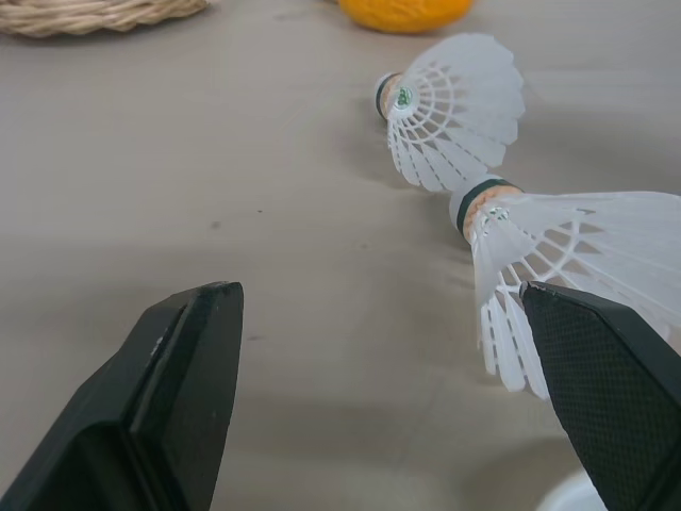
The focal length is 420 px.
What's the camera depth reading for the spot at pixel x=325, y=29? 0.336 m
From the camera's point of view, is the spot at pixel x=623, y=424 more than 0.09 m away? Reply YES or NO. NO
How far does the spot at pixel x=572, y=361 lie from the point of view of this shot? 0.081 m
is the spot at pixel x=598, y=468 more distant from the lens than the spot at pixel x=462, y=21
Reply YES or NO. NO
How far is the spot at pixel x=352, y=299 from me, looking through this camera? 0.144 m
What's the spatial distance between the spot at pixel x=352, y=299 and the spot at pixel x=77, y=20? 0.324 m
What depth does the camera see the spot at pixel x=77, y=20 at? 0.311 m
